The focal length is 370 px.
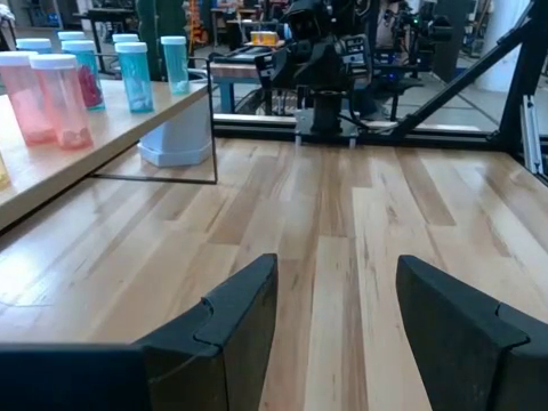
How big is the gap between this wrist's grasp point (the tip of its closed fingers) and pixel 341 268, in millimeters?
279

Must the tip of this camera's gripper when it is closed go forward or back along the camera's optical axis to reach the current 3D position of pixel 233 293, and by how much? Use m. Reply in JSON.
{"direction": "back", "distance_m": 0.030}

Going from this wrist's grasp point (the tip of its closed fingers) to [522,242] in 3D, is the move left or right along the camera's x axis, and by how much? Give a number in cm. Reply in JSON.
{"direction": "right", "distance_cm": 27.5}

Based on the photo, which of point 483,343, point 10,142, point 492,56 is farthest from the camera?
point 492,56

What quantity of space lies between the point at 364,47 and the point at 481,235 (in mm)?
322

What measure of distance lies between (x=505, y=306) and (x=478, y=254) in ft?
1.230

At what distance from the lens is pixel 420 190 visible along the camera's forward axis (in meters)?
0.539

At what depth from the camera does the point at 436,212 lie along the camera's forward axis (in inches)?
18.80

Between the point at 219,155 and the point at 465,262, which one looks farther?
the point at 219,155

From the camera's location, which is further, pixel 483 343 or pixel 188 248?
pixel 188 248

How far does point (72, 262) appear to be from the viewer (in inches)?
15.82

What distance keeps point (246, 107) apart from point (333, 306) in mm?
1946

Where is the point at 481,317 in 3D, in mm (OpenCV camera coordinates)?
(39, 21, 65)

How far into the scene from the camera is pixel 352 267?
38.0cm

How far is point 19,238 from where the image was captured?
1.459ft

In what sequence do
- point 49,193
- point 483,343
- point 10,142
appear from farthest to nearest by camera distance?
point 10,142 → point 49,193 → point 483,343

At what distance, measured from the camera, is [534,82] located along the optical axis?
2.034 feet

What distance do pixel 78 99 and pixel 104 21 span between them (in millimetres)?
5765

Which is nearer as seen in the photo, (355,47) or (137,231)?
(137,231)

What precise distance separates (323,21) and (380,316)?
43.6 cm

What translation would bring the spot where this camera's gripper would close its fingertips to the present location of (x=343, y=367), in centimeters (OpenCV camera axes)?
(3.1, 10.2, 16.6)

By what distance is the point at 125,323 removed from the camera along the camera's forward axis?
322 millimetres

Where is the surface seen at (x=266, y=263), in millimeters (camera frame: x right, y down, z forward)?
(-2, 15, 98)

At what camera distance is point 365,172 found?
599 millimetres

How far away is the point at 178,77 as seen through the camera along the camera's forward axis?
0.454 metres

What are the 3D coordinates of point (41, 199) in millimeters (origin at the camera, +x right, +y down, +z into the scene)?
(-135, -4, 229)

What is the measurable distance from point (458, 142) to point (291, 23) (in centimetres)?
39.2
